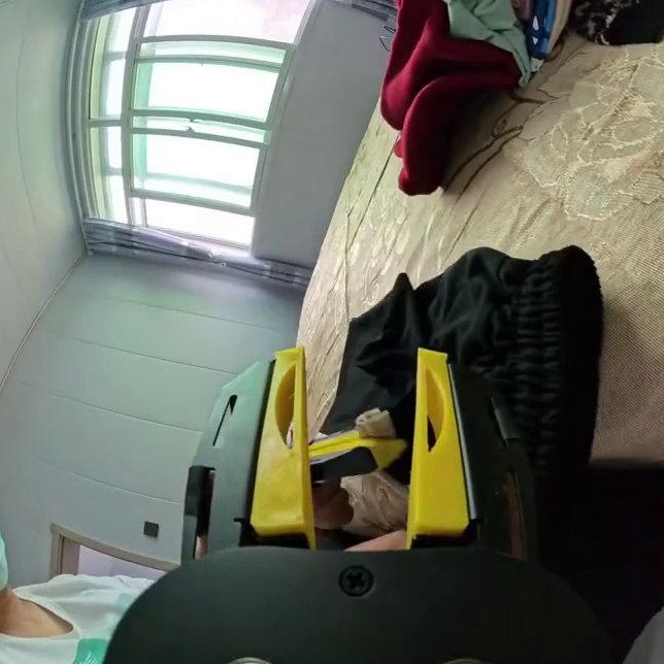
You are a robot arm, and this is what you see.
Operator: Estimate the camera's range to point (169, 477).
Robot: 2.6 m
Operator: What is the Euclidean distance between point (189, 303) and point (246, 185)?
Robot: 1.6 m
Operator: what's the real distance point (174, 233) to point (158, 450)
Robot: 2.8 m
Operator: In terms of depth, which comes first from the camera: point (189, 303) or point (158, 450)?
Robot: point (158, 450)
